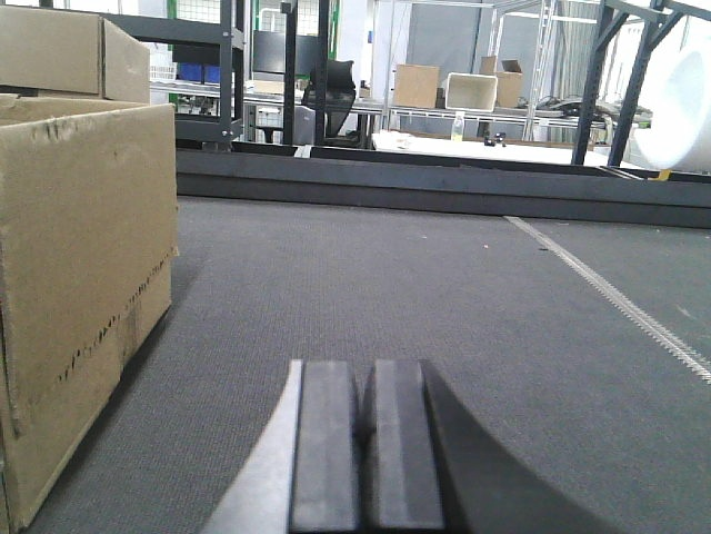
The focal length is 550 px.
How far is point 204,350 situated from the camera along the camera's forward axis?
471 mm

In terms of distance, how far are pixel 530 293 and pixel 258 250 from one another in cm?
35.3

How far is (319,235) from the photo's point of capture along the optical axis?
0.824 m

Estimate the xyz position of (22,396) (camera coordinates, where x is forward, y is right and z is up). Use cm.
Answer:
(26.4, -15.9, -7.1)

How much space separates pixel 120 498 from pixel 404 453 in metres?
0.287

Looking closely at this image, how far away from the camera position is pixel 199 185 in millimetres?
975

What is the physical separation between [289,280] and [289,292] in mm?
35

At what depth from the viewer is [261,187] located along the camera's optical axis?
0.986 metres

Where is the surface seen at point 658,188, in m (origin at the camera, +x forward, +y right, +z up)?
(1.052, 0.574, 0.114)

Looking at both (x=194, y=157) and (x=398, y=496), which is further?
(x=194, y=157)

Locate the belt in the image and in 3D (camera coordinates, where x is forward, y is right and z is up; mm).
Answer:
(446, 288), at (658, 108, -48)

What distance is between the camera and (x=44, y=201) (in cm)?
27.2

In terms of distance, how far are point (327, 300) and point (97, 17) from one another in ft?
1.826

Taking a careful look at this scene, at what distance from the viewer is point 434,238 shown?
2.785 feet

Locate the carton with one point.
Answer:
(78, 277)

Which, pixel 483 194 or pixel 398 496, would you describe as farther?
pixel 483 194

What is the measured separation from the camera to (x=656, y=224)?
1.058 m

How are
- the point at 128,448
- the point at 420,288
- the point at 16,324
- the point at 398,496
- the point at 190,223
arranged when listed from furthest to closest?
the point at 190,223 → the point at 420,288 → the point at 128,448 → the point at 16,324 → the point at 398,496

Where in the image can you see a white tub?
[472, 89]

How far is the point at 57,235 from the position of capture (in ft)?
0.944
